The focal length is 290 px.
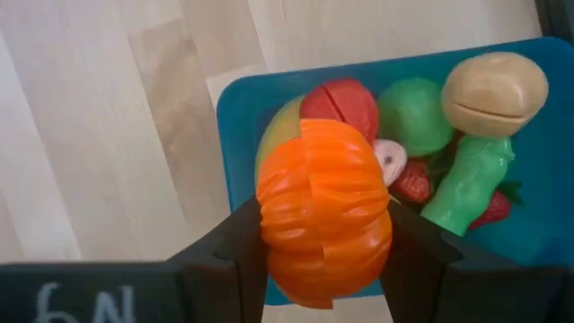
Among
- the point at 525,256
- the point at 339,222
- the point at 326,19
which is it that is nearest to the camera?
the point at 339,222

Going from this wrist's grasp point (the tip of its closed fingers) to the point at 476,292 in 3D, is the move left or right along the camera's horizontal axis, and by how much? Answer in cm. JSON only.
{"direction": "right", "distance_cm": 2.3}

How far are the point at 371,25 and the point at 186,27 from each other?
0.455ft

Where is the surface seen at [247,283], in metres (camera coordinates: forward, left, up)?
(0.071, 0.009, -0.030)

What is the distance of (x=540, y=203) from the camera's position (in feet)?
0.544

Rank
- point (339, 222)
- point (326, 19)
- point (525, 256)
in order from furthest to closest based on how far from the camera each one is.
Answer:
point (326, 19), point (525, 256), point (339, 222)

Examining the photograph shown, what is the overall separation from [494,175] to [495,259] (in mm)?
130

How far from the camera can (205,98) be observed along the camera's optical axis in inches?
8.65

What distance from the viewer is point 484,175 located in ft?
0.547

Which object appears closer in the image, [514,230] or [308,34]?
[514,230]

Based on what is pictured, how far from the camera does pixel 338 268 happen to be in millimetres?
79

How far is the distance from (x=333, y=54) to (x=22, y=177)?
10.19 inches

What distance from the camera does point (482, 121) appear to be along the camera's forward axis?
0.150 meters

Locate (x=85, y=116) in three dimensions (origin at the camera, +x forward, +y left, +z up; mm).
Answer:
(223, 155, 34)

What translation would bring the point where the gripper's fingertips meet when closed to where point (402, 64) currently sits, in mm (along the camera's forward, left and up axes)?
(46, -51, 69)

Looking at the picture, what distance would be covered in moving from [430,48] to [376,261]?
0.190m

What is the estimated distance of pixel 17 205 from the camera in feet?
0.746

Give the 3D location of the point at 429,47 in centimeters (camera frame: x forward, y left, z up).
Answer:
(21.3, -10.5, 8.3)

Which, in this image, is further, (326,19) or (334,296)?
(326,19)

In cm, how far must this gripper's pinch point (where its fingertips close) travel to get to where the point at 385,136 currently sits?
9.6

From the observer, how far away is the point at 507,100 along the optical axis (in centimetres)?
14.2

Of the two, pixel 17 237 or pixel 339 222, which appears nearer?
pixel 339 222

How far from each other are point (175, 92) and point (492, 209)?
0.231 meters

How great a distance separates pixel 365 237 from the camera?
8.0 cm

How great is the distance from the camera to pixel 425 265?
6.5 centimetres

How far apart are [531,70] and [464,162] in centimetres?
5.7

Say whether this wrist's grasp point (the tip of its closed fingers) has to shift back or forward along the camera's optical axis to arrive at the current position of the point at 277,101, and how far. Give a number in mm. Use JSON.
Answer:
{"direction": "forward", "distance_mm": 57}
